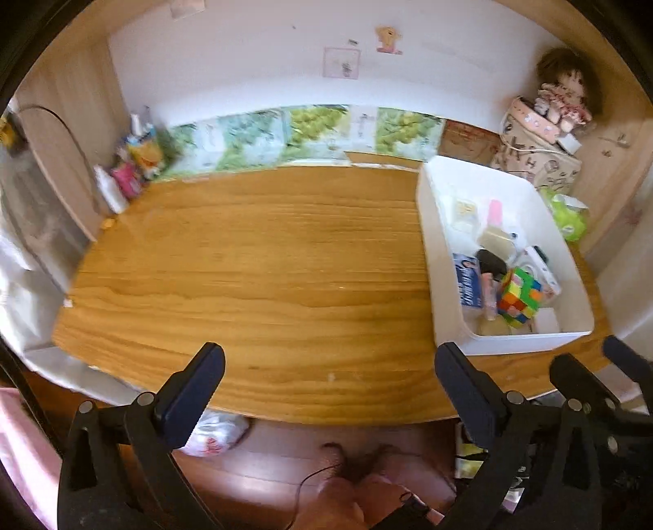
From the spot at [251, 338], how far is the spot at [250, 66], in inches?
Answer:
That's roughly 20.1 inches.
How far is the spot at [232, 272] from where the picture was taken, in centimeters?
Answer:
It's 33.8 centimeters away.
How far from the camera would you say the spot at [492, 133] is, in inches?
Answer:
The depth is 17.4 inches.
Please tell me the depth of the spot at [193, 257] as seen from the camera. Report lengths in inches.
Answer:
About 13.9 inches.
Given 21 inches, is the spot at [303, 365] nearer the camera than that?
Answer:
Yes
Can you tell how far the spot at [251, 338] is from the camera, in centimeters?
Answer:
Depth: 28.4 centimeters.
